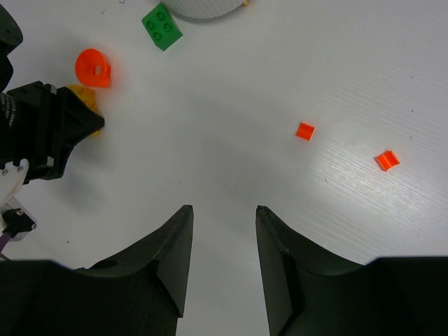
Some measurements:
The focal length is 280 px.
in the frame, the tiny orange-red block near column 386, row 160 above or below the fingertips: above
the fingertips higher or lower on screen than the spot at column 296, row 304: higher
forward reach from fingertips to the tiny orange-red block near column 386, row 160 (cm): 11
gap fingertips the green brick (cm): 26
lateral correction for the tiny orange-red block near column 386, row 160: right
